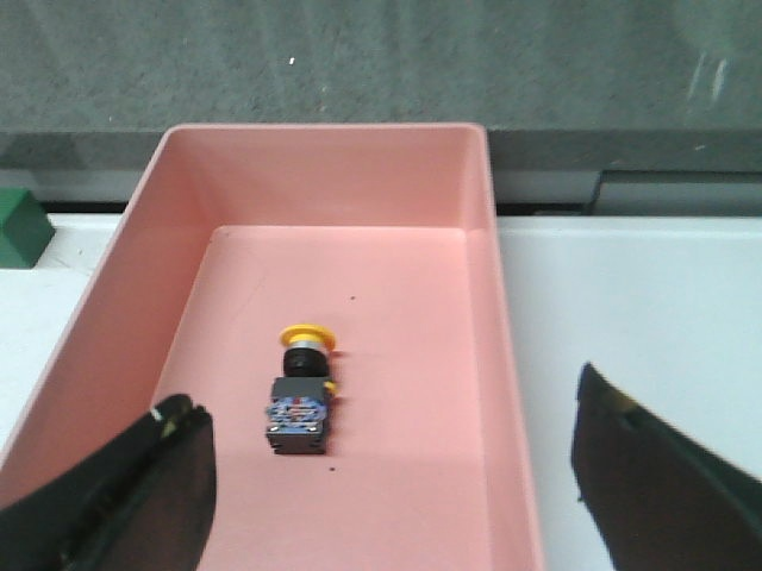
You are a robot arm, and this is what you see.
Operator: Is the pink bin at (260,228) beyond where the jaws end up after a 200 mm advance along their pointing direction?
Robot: Yes
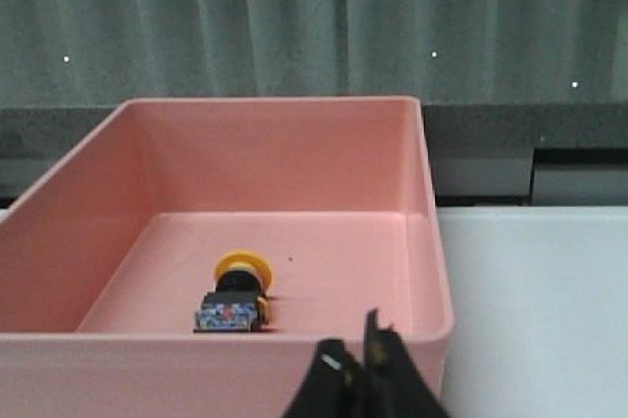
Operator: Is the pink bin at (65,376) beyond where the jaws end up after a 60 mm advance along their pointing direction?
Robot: Yes
